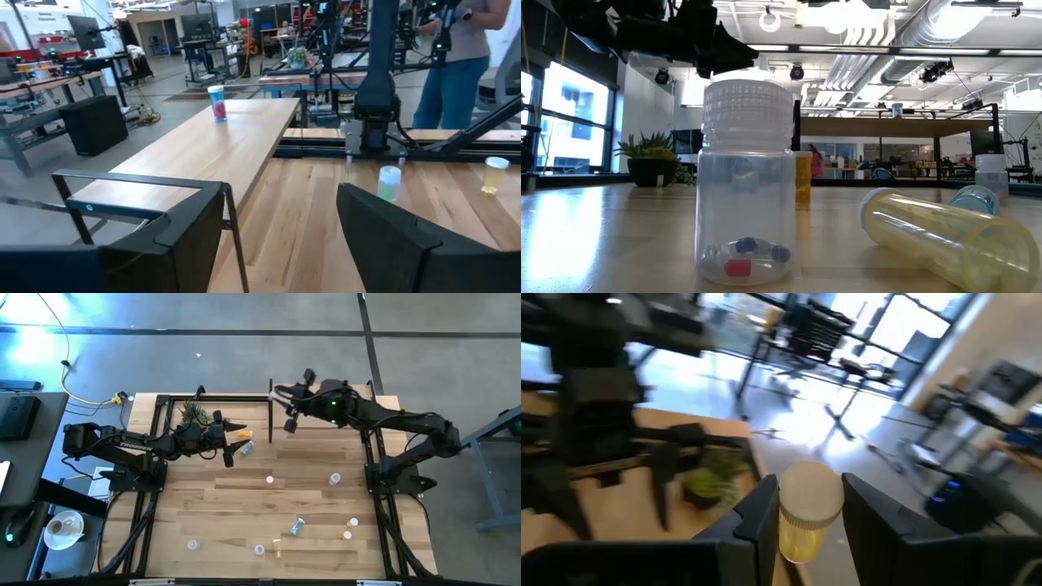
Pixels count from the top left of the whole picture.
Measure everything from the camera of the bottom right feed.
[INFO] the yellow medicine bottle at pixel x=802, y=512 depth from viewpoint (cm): 9.3
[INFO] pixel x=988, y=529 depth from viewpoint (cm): 241.8
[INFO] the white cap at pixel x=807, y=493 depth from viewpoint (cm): 9.6
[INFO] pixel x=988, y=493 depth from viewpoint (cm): 233.0
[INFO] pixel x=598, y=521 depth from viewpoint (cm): 43.3
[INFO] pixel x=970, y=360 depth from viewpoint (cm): 388.1
